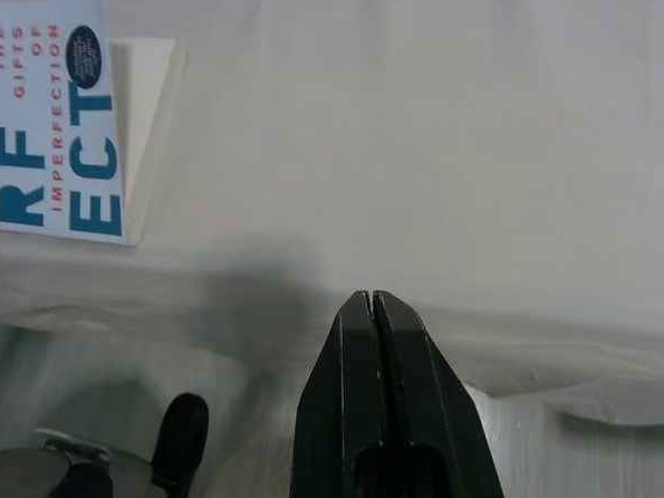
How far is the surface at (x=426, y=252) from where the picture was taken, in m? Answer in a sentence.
The camera is separated from the surface at (x=426, y=252) by 0.265 metres.
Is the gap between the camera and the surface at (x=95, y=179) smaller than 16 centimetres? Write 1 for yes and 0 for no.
0
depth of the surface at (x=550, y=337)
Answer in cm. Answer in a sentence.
The surface at (x=550, y=337) appears at a camera distance of 26.5 centimetres.
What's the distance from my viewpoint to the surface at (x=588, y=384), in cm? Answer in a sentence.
The surface at (x=588, y=384) is at a depth of 31.1 centimetres.
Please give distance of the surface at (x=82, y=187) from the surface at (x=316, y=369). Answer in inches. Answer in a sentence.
The direct distance between the surface at (x=82, y=187) and the surface at (x=316, y=369) works out to 10.6 inches.
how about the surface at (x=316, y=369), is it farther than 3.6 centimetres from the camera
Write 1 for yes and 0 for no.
1
